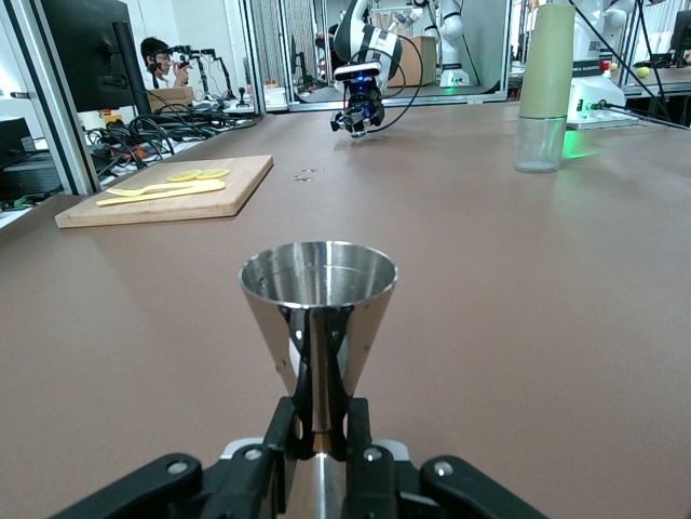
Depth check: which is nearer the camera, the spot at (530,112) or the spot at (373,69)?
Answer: The spot at (530,112).
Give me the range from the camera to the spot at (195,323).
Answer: 0.315 m.
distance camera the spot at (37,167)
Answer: 0.699 m.
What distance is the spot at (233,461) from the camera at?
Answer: 0.115 m.
